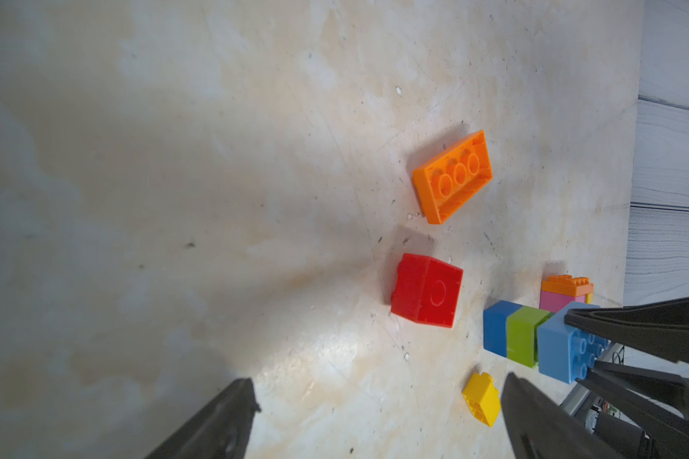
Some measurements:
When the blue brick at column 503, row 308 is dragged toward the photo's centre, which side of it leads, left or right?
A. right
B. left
B. left
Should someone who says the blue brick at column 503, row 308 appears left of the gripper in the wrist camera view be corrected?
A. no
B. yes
B. yes
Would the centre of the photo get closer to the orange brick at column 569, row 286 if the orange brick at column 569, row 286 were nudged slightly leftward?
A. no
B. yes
B. yes
